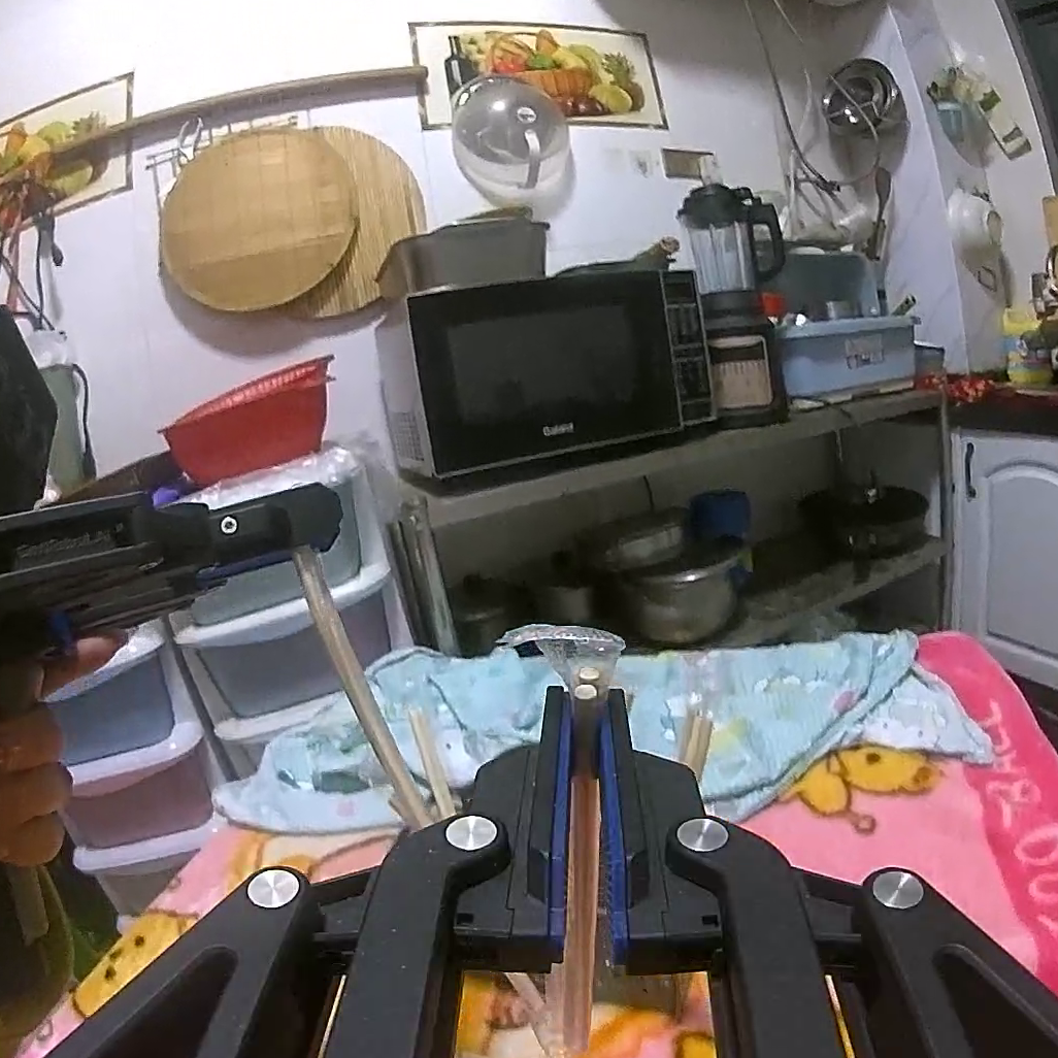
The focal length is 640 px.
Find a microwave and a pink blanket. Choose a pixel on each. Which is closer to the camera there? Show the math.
Microwave: at (517, 370), depth ≈ 85.2 cm
Pink blanket: at (1010, 840), depth ≈ 35.8 cm
Comparison: 35.8 < 85.2
Closer: pink blanket
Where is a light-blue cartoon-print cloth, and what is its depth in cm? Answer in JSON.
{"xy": [803, 701], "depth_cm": 57.9}
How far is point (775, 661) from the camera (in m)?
0.687
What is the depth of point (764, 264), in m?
1.017
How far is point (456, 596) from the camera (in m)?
1.186
